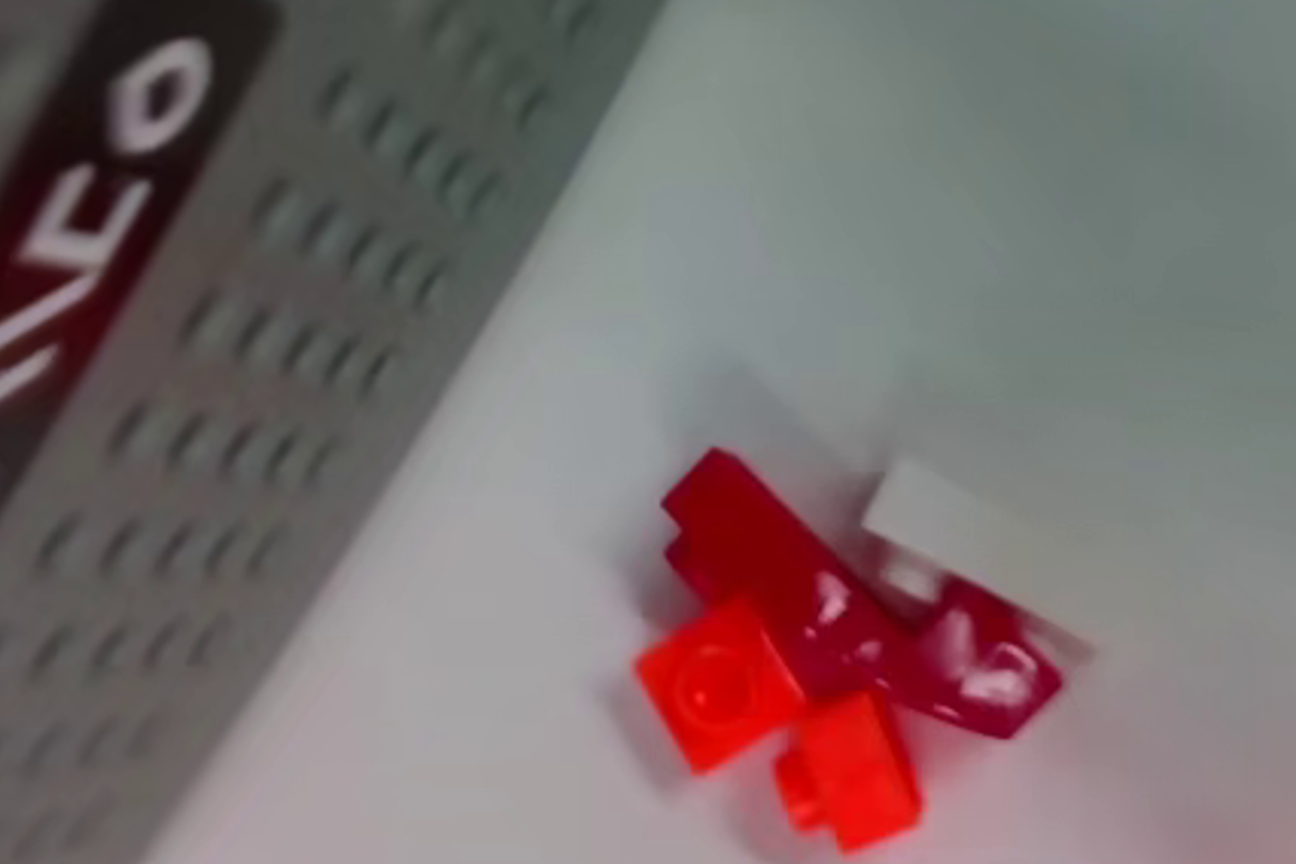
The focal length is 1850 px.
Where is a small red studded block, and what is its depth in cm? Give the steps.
Pixel: (722, 686)
Opposite edges: (686, 628), (752, 741)
Span in the image = √((752 - 686)² + (741 - 628)²) = 131 px
Physical span ≈ 1.5 cm
Distance = focal length · physical span / span in the image = 1850 · 1.5 / 131 = 21.2 cm
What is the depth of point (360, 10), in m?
0.144
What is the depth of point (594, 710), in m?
0.219
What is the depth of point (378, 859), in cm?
21.8
